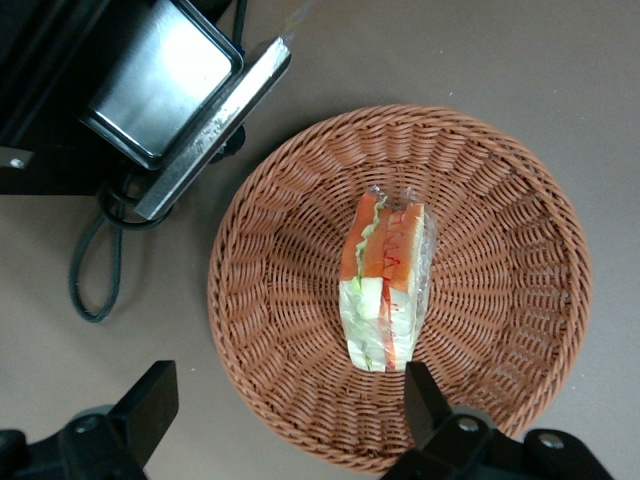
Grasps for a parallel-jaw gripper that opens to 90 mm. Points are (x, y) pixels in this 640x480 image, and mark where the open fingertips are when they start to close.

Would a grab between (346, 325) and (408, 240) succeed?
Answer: No

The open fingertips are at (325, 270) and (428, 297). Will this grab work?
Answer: Yes

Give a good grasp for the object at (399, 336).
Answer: [[307, 289], [445, 295]]

